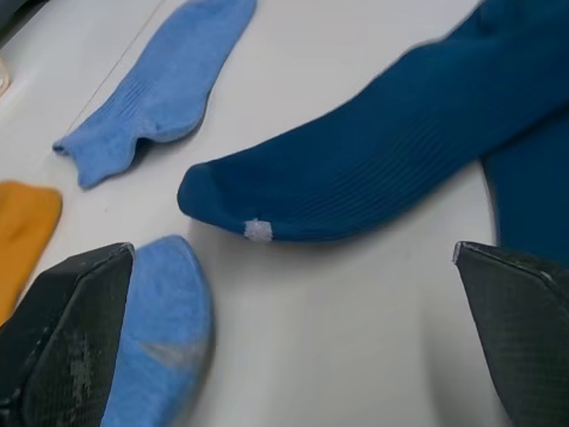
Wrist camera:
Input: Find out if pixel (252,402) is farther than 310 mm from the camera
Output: No.
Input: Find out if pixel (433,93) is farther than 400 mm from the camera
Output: No.
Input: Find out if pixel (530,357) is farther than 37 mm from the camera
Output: Yes.
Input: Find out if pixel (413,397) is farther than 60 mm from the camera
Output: Yes.
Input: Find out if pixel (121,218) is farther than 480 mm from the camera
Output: No.
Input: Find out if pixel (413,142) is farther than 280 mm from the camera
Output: No.
